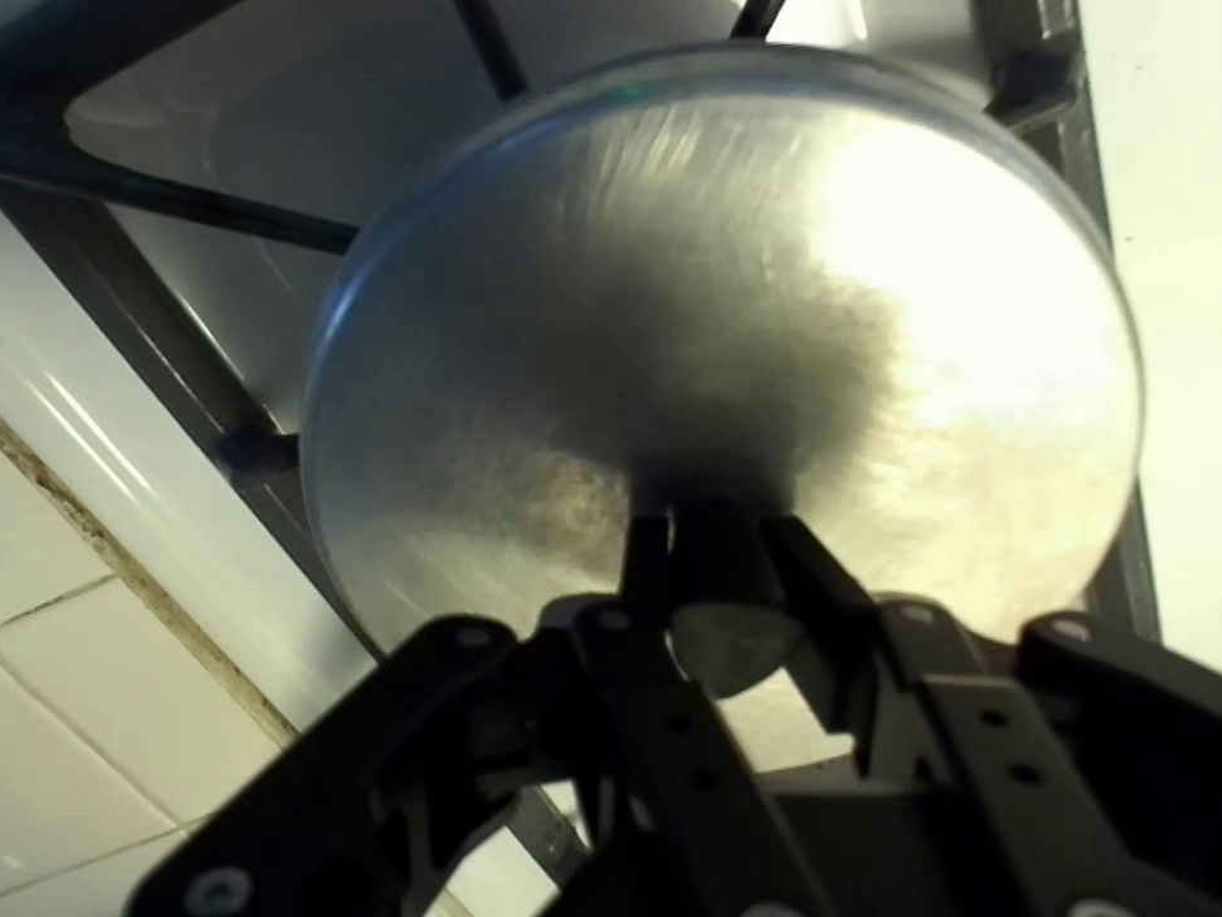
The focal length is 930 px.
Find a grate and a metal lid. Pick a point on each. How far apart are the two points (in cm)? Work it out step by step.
Grate: pixel (241, 214), depth: about 22.0 cm
Metal lid: pixel (495, 381), depth: about 15.7 cm
Gap in the image plane: about 7.8 cm
Depth gap = 22.0 - 15.7 = 6.3 cm
Straight-line distance = sqrt(gap in the image plane^2 + depth gap^2) = sqrt(7.8^2 + 6.3^2) = 10.0 cm
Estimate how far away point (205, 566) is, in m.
0.306
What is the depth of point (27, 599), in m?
0.303
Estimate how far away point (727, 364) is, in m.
0.152
